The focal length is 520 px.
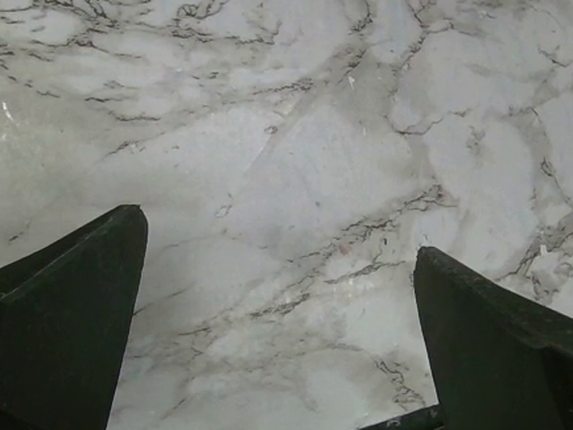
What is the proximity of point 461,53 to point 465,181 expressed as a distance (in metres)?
0.073

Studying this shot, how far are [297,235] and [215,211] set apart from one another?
4.2cm

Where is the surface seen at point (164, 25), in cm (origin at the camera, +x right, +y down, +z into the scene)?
(-5.2, -8.0, 21.6)

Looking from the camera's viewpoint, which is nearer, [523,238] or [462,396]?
[462,396]

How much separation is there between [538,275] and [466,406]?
240 millimetres

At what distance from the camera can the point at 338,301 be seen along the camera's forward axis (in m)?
0.254

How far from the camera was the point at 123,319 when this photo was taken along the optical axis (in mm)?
137

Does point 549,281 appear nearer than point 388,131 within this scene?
No

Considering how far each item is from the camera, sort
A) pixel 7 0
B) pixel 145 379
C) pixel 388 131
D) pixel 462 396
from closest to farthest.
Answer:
pixel 462 396, pixel 7 0, pixel 145 379, pixel 388 131

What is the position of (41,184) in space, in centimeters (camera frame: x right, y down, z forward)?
(-9.4, -1.2, 19.8)

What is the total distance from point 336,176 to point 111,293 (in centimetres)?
14.8

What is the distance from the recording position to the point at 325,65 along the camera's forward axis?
0.820 ft

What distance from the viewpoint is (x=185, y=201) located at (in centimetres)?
22.2

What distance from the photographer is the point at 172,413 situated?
22.1 cm

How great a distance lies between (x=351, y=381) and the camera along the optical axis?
258 millimetres

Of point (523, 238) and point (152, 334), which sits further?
point (523, 238)

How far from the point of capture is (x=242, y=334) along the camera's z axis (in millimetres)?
234

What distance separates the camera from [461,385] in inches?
4.26

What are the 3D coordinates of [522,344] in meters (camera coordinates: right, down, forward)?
(0.037, 0.020, 0.081)

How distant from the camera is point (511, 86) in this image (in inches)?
11.98

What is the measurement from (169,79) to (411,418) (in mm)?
210

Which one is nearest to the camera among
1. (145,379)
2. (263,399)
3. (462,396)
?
(462,396)

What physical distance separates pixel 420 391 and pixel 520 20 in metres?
0.226
